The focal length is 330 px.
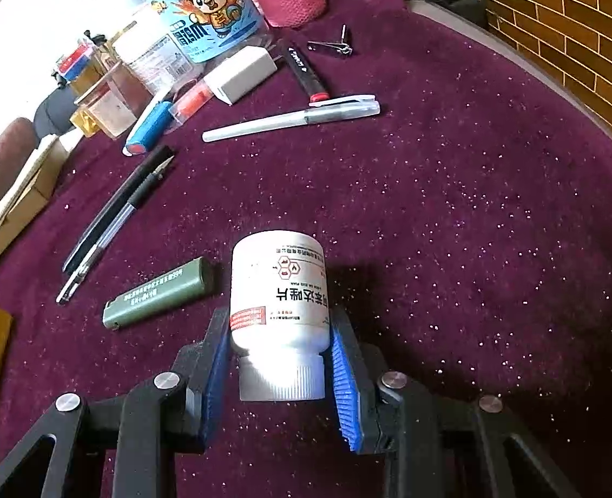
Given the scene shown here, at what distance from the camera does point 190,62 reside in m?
0.345

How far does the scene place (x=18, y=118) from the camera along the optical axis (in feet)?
4.188

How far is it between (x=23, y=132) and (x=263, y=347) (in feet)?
6.768

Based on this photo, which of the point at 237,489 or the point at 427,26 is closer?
the point at 237,489

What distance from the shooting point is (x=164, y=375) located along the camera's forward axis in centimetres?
7.8

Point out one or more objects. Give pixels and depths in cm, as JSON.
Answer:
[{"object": "white pill bottle", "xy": [280, 301], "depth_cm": 10.1}, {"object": "green lighter", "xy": [159, 293], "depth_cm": 16.4}]

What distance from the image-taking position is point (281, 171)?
19.4cm

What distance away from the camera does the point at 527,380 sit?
0.285 ft

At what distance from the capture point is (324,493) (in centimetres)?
9.4

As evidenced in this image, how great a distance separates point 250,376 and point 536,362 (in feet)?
0.313

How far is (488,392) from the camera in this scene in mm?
92

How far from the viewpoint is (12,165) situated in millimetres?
1177

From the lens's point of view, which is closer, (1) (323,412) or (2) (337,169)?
(1) (323,412)

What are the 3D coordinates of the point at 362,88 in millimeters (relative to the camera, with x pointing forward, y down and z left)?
(205, -108, -40)

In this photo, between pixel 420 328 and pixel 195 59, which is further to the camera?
pixel 195 59

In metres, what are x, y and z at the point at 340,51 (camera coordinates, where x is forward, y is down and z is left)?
(0.237, -0.160, -0.031)

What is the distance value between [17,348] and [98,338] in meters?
0.161
